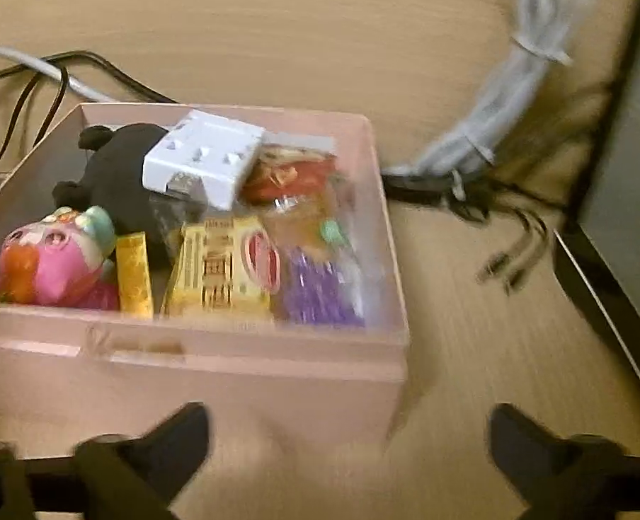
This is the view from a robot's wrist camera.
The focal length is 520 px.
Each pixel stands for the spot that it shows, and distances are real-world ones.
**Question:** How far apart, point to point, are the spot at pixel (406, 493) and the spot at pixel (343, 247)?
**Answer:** Approx. 0.113 m

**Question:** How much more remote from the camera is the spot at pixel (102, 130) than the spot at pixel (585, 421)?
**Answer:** Approx. 0.045 m

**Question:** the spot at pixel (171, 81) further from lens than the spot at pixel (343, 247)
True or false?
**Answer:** True

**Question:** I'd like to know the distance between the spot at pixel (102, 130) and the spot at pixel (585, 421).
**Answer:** Approx. 0.307 m

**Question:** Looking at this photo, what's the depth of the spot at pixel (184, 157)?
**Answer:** Approx. 0.250 m

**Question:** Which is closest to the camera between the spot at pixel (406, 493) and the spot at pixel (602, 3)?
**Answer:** The spot at pixel (406, 493)

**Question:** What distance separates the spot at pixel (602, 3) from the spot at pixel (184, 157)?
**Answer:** Approx. 0.299 m

